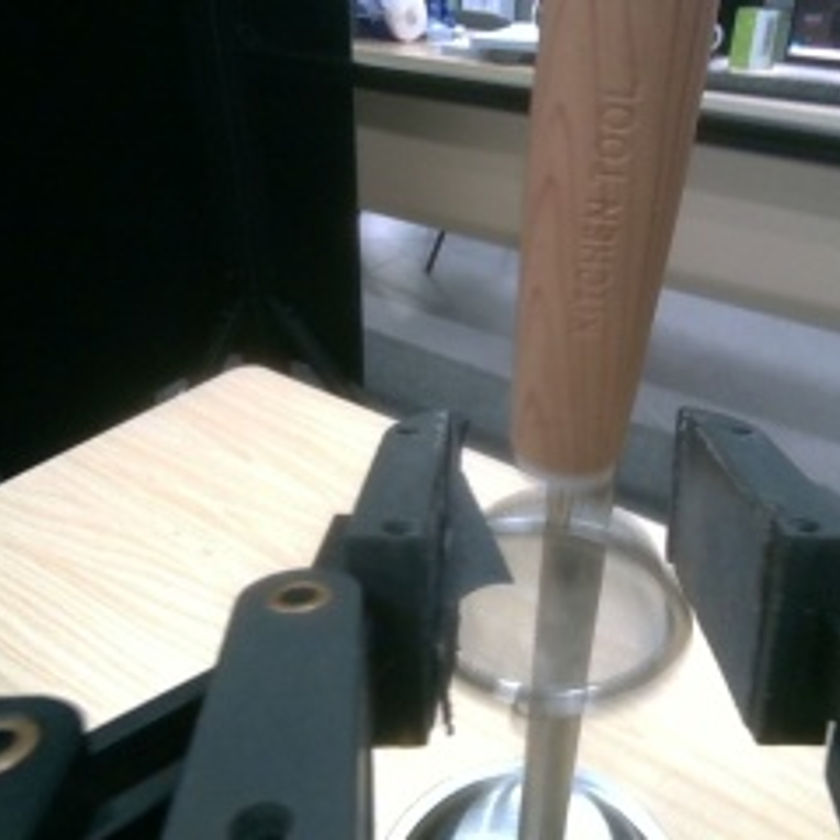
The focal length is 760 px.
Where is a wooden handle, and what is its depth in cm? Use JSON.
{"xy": [624, 54], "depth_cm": 8.0}
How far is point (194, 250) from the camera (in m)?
1.401
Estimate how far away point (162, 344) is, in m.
1.409
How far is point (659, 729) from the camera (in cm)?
42.4
